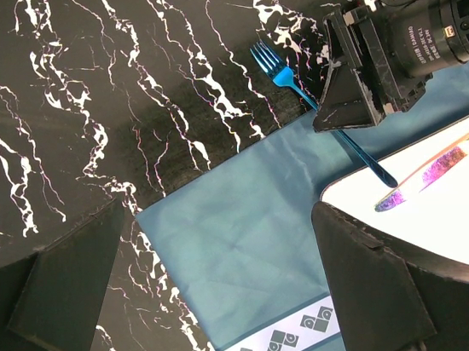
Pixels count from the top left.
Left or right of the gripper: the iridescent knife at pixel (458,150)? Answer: Right
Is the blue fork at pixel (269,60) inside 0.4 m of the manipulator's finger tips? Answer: Yes
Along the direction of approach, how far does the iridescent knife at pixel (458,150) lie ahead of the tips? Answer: 15.6 cm
